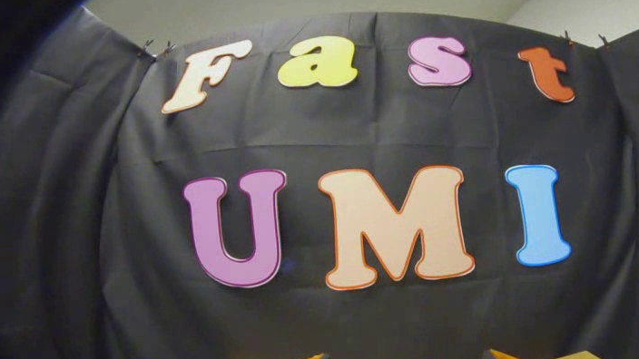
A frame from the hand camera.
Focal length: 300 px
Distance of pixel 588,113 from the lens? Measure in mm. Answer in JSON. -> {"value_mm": 544}
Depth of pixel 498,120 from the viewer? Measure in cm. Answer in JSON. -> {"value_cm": 59.2}
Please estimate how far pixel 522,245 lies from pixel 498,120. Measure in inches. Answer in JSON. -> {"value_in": 13.7}
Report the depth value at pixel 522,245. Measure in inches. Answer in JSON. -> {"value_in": 20.3}
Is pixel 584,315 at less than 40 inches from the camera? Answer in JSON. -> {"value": true}
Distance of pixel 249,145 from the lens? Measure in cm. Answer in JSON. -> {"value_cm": 68.6}
